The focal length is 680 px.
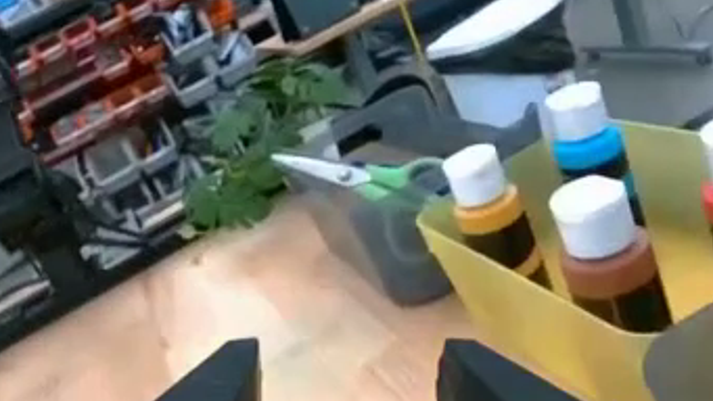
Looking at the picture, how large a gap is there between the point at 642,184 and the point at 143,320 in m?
0.37

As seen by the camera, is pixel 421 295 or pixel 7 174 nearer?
pixel 421 295

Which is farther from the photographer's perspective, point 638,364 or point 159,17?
point 159,17

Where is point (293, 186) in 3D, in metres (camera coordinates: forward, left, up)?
(0.516, 0.049, 0.010)

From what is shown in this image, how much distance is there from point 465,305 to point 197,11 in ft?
4.18

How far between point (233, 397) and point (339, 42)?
154.1 cm

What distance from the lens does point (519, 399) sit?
82 mm

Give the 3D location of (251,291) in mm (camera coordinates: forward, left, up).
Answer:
(504, 80, -69)

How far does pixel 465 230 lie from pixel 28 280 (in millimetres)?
484

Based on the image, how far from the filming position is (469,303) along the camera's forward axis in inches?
14.49

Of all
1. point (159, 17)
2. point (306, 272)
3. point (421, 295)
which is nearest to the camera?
point (421, 295)

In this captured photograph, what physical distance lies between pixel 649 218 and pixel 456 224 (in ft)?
0.33

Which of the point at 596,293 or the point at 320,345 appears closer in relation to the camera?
the point at 596,293

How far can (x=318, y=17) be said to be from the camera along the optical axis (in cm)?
157.6

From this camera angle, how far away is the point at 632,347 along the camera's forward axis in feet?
0.72

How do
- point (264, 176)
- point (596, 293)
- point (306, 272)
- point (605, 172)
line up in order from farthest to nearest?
point (264, 176)
point (306, 272)
point (605, 172)
point (596, 293)

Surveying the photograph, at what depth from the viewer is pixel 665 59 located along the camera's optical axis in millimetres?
2324

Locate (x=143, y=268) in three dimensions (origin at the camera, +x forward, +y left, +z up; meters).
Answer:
(0.630, 0.206, -0.065)

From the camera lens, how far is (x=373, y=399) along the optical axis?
35.0cm

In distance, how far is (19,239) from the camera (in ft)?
1.79

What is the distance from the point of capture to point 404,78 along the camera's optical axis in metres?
0.64

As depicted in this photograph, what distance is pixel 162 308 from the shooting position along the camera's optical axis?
536 mm

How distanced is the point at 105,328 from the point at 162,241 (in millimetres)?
111
